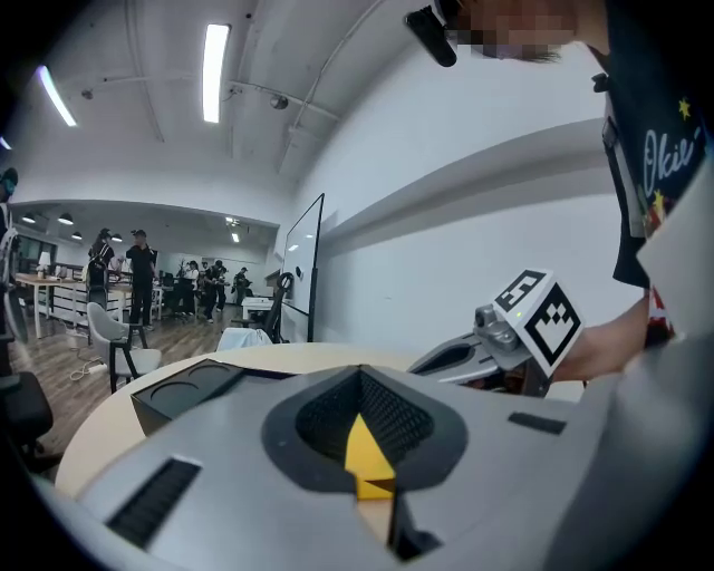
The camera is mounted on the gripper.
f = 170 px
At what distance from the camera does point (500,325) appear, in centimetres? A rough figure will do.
13 centimetres

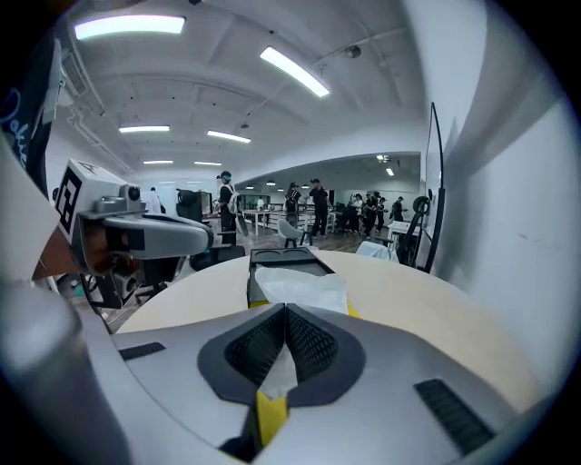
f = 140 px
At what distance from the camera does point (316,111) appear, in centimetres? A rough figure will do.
266 centimetres

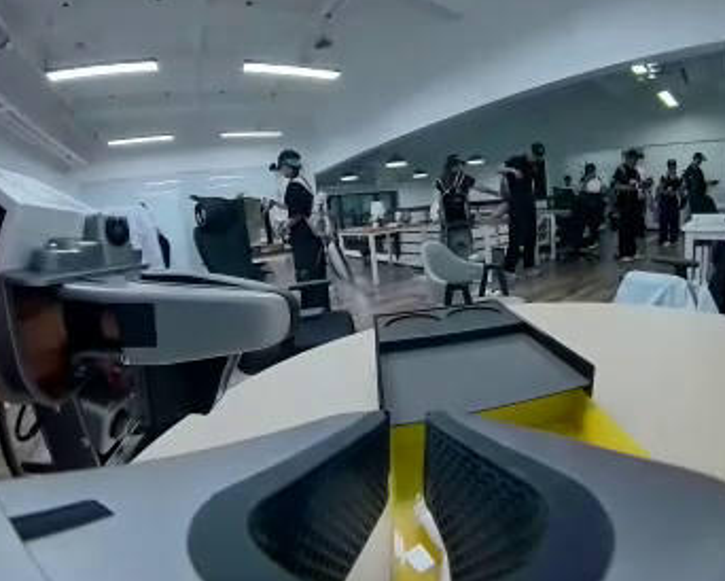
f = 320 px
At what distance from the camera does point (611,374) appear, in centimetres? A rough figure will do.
36 centimetres

